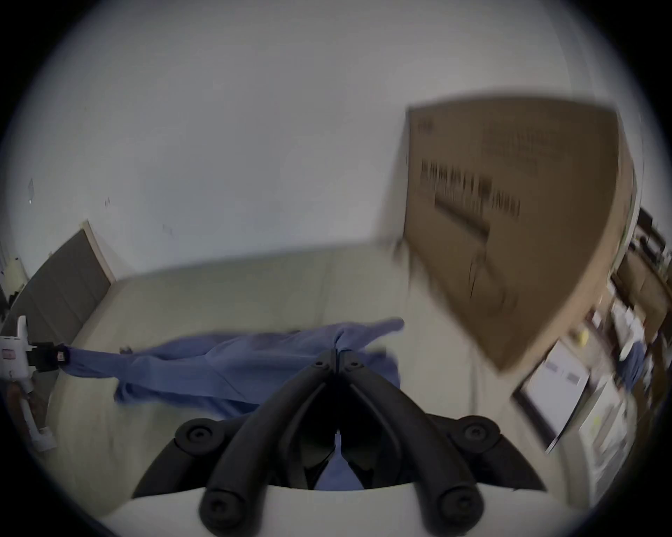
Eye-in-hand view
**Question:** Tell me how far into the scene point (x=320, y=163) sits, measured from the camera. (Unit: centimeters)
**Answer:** Around 56.5 centimeters.

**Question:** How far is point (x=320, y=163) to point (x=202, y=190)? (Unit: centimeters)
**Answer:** Around 41.1 centimeters, point to point.

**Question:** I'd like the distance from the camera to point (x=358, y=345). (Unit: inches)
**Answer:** That's 13.9 inches.

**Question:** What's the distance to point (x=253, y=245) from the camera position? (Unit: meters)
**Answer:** Around 0.697 meters.

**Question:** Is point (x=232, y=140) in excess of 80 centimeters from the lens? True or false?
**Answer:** False

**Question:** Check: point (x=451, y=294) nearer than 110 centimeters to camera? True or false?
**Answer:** True

